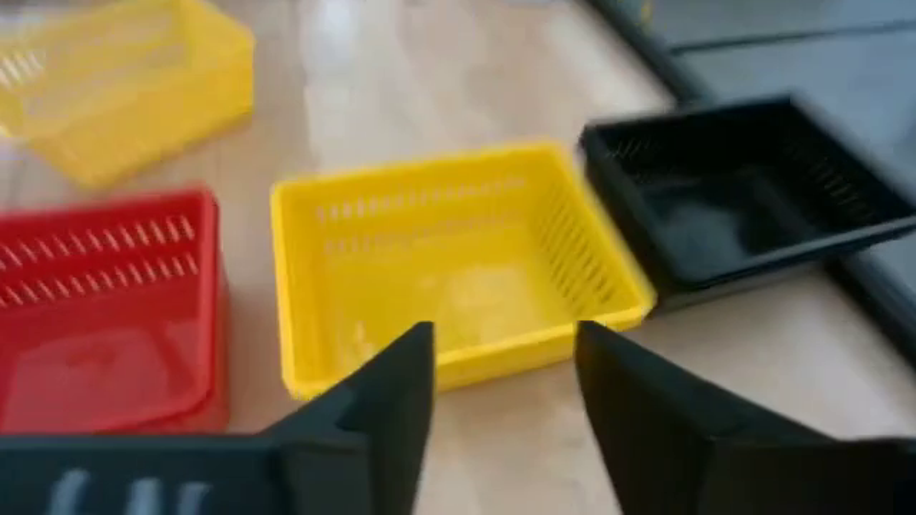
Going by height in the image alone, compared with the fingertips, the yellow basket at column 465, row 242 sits higher.
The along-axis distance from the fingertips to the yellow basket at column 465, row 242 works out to 17.3 centimeters.
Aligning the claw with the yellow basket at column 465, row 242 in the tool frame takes 0.9 centimeters to the left and 3.3 centimeters down.
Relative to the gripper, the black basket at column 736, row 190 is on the right.
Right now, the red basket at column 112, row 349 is 22.4 centimeters from the gripper tips.
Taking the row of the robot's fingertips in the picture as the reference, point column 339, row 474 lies below it.
